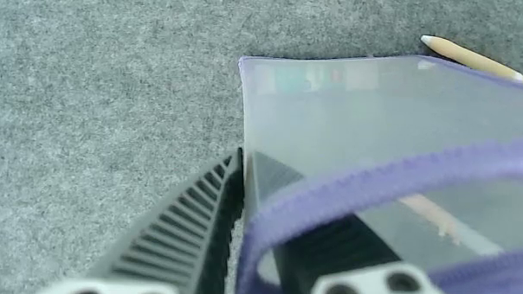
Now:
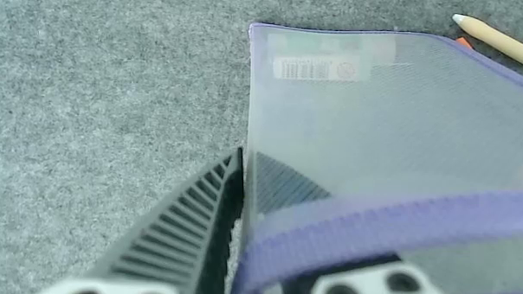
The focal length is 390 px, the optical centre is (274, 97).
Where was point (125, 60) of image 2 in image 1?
[112, 100]
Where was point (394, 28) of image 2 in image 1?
[367, 53]
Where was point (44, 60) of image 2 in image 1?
[34, 105]
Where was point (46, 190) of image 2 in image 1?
[39, 232]
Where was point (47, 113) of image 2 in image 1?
[38, 156]
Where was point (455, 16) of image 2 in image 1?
[423, 37]
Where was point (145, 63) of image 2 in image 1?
[131, 101]
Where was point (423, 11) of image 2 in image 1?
[393, 34]
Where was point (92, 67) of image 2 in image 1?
[80, 109]
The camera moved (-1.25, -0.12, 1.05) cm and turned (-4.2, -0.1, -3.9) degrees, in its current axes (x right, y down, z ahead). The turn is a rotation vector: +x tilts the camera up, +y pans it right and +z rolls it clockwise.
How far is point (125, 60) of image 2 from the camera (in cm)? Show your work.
In image 1: (112, 100)
Lens distortion: small
With the camera's turn undone = (112, 100) rotated by (4.2, 0.1, 3.9) degrees = (113, 60)
Shift in x = 113 - 125 = -12 px
Pixels from centre = 113 - 274 = -161 px
Depth = (focal length × move right - pixels from centre × move ahead) / shift = (390 × (-1.25) - (-161) × 1.05) / (-12) = (-487.5 - (-169.05)) / (-12) = -318.45 / (-12) = 26.5 cm
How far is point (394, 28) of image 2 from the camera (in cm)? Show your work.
In image 1: (367, 53)
Lens distortion: small
With the camera's turn undone = (367, 53) rotated by (4.2, 0.1, 3.9) degrees = (372, 30)
Shift in x = 372 - 394 = -22 px
Pixels from centre = 372 - 274 = 98 px
Depth = (focal length × move right - pixels from centre × move ahead) / shift = (390 × (-1.25) - 98 × 1.05) / (-22) = (-487.5 - 102.9) / (-22) = -590.4 / (-22) = 26.8 cm
